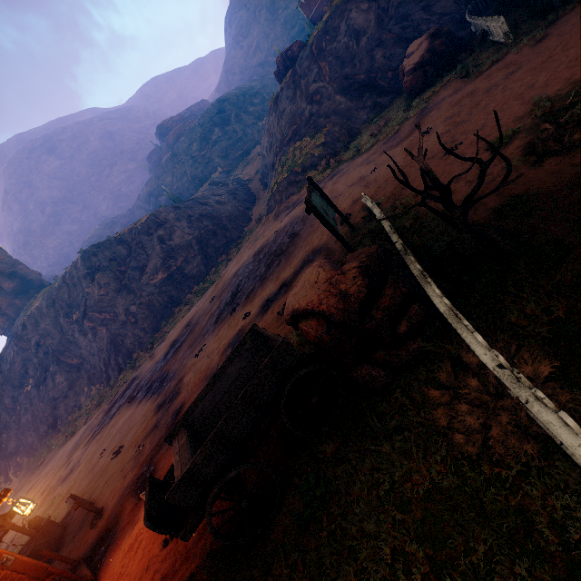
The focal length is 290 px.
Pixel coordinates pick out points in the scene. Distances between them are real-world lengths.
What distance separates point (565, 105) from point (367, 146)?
1182cm

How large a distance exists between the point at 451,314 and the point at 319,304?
1.76 metres

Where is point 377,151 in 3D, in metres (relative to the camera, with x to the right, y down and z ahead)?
(4.51, -7.25, 15.11)

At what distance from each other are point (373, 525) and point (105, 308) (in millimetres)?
36826

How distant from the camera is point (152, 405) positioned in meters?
13.9

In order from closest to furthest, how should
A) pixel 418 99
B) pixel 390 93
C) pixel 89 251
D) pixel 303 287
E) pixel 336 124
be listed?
1. pixel 303 287
2. pixel 418 99
3. pixel 390 93
4. pixel 336 124
5. pixel 89 251

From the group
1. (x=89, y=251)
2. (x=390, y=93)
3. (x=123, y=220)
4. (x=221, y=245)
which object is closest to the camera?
(x=390, y=93)

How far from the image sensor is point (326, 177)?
20516 mm

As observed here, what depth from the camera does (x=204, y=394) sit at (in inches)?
222

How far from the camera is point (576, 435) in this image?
202cm

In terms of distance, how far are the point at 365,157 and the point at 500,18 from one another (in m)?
6.98

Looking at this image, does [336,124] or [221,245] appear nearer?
[336,124]

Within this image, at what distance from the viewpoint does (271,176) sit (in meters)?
31.6

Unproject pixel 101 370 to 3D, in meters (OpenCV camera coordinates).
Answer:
(-21.11, 8.96, 32.41)

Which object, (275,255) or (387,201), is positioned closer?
(387,201)

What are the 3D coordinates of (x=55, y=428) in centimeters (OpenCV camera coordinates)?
(-2668, 1574, 3303)

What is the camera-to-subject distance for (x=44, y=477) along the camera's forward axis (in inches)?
902

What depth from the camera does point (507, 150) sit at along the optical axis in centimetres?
654

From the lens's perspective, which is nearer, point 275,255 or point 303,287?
point 303,287

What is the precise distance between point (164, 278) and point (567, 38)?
32.7 meters

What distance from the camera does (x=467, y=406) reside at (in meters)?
3.16

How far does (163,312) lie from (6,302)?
1575 inches

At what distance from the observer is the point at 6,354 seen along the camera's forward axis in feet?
142
